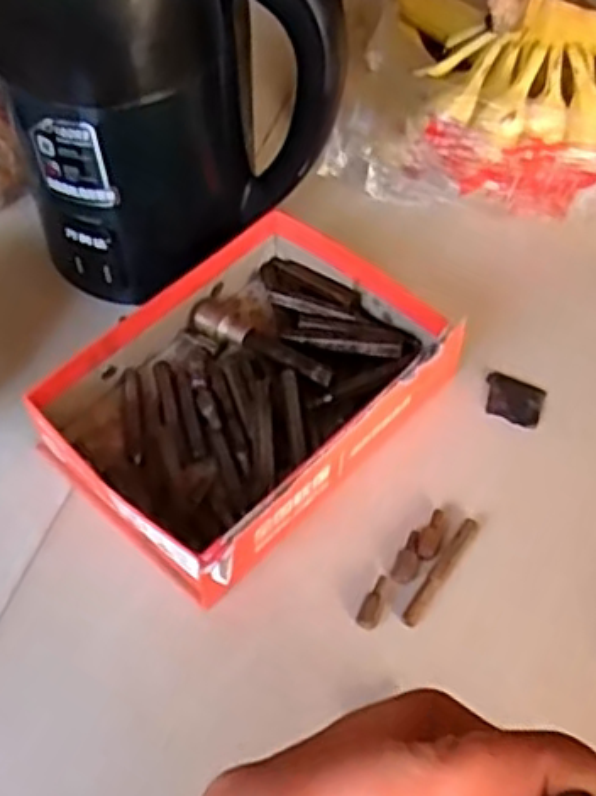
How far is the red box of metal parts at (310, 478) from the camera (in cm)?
55.4
